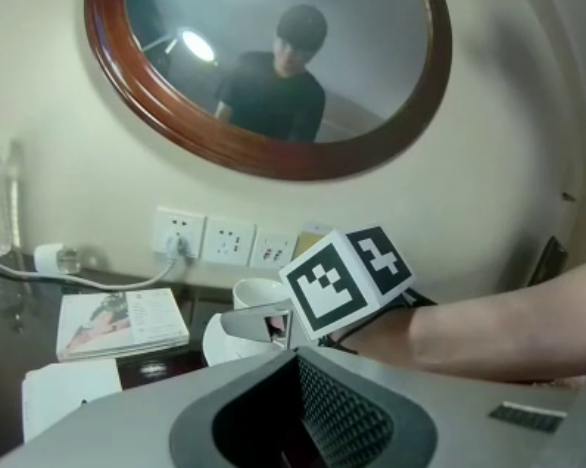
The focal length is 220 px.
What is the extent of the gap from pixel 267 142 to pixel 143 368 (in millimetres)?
384

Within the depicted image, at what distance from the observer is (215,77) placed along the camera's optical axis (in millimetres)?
311

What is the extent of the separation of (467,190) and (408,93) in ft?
1.301

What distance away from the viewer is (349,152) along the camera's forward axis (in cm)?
41.9

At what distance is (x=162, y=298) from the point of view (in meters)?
0.327

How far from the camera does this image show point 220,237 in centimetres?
41.2

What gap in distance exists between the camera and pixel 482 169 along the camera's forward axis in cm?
60.4

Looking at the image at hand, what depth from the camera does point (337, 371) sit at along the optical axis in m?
0.082

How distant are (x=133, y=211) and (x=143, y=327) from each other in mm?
208

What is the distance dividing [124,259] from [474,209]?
101.8 centimetres

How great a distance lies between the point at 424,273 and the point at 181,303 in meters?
0.702

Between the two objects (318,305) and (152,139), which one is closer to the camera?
(318,305)

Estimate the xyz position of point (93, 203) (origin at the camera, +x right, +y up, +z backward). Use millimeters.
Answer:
(-357, 55, -318)

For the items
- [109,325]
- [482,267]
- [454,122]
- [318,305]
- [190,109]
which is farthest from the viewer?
[482,267]

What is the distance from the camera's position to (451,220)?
0.625 m

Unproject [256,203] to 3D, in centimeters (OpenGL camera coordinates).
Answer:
(-6.9, 5.8, -41.9)

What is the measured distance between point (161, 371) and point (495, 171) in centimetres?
107.2

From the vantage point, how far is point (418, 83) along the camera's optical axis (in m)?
0.424

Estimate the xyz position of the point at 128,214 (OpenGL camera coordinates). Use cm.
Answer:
(-29.5, 3.7, -34.7)

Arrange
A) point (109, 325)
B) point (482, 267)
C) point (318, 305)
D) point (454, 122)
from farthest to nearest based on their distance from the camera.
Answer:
point (482, 267) → point (454, 122) → point (109, 325) → point (318, 305)

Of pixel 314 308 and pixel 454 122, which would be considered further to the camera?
pixel 454 122

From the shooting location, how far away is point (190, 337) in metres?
0.294

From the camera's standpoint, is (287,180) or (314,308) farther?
(287,180)
